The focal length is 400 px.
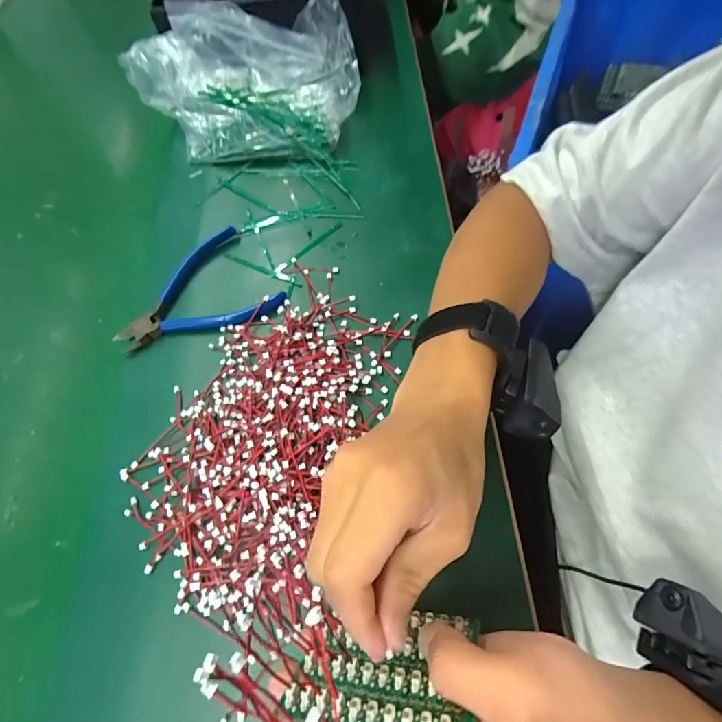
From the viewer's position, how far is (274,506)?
269mm

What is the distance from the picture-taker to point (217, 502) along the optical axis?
276 millimetres

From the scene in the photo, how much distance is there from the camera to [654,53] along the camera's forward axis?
0.74 m

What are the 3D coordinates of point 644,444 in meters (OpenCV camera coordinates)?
(0.223, 0.065, 0.316)

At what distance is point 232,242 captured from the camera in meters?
0.39

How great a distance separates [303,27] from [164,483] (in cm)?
48.1

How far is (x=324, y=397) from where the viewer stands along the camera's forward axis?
0.984 feet

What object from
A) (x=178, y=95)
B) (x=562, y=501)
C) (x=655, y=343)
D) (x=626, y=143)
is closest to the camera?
(x=626, y=143)

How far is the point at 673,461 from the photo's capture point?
295 mm

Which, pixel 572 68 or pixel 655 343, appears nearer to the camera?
pixel 655 343

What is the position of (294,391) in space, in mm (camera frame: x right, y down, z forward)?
(-50, 23, 302)

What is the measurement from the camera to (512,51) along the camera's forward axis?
2.833 feet

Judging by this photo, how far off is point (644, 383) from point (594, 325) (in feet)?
0.19

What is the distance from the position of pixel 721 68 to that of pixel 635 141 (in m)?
0.04

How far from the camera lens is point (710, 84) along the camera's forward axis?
0.22m

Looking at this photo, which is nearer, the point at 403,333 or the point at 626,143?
the point at 626,143

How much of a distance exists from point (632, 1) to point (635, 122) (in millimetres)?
709

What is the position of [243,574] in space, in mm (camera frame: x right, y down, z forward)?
(-75, 136, 257)

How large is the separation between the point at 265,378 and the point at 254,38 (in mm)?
335

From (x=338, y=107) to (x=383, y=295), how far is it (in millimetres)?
251

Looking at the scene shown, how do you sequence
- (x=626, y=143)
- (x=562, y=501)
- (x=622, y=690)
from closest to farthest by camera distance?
(x=622, y=690) < (x=626, y=143) < (x=562, y=501)

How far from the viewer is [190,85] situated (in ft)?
1.44

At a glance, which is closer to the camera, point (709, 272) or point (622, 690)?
point (622, 690)
